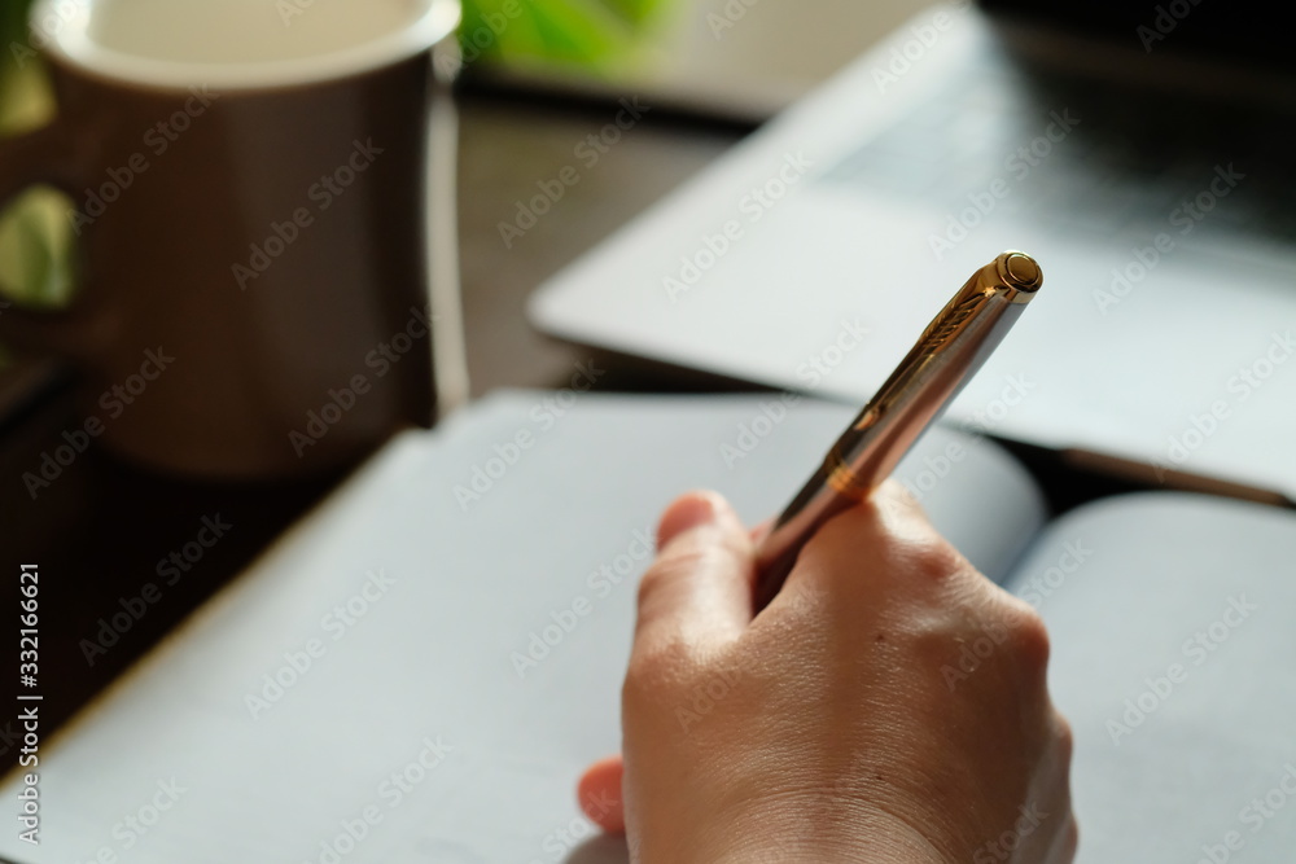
(1) What does the pen located at [901, 409] measure across? Roughly is fine. Say it as you would aloud.
Solution: one centimetre
(2) Work out how far the pen located at [901, 409] is from the camera's viewpoint. Roughly is fine. Say it as you would aloud.
Solution: thirty-eight centimetres
